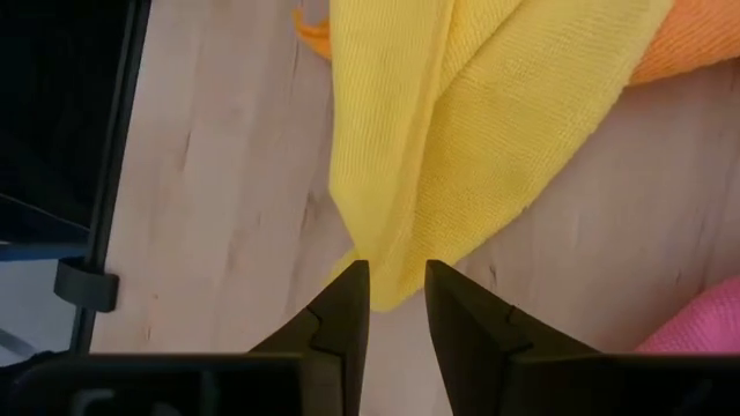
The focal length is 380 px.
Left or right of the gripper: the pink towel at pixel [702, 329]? right
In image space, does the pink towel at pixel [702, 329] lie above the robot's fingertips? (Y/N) N
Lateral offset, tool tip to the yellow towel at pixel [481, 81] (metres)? right by 0.039 metres
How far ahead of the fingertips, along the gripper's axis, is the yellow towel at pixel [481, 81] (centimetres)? 7.8 centimetres
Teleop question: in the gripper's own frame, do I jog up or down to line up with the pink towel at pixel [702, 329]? down
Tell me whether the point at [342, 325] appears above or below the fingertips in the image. below
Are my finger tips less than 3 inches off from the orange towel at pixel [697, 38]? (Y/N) N
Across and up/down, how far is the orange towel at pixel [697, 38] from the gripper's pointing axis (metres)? right by 0.101 metres, up by 0.066 metres
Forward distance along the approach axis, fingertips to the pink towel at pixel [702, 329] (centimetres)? 1.3 centimetres
